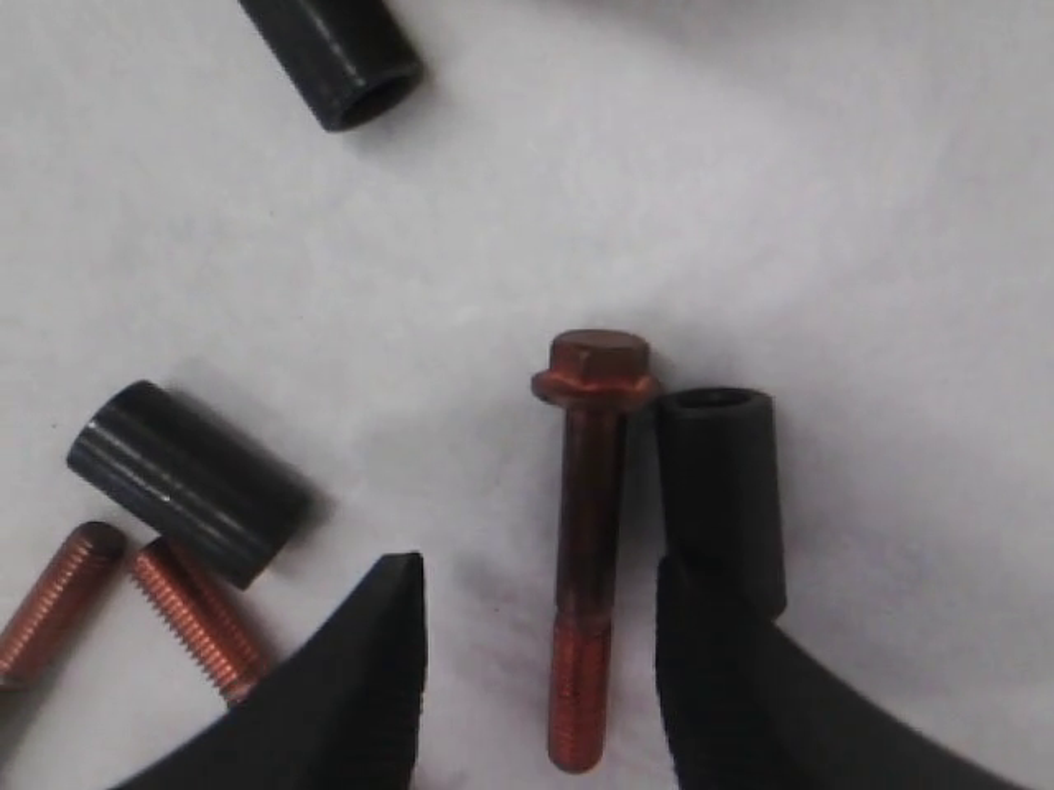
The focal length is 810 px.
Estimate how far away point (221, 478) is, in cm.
12.6
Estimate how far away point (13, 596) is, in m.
0.144
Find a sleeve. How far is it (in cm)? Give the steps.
Pixel: (720, 478)
Opposite edges: (664, 509), (779, 501)
Span in the image = √((779 − 664)² + (509 − 501)²) = 115 px
Actual span ≈ 1.8 cm
Distance from the camera = focal length × actual span / span in the image = 810 × 1.8 / 115 = 12.7 cm
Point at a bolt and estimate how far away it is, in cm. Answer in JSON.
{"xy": [588, 545], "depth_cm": 12.6}
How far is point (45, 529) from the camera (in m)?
0.141
